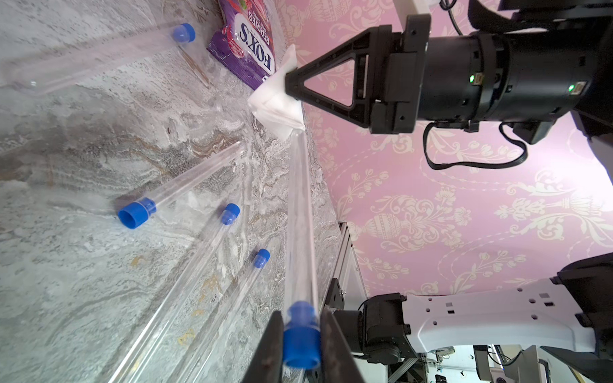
How far from the camera would you say the tabletop located at [50, 290] is? Round it. Say it as you would aloud. Answer: twelve centimetres
Of the test tubes located at [188, 180] and the spot at [71, 314], which sits deeper in the scene? Answer: the test tubes located at [188, 180]
From the spot at [281, 88], how far is the test tubes located at [188, 180]? Round it. Say it as you would aloud. Answer: twelve centimetres
Is the distance from the camera to the spot at [357, 335] smaller than the distance from the camera to the spot at [157, 91]? Answer: no
Please compare the spot at [281, 88] and the spot at [85, 103] and say which is nearer to the camera. Answer: the spot at [85, 103]
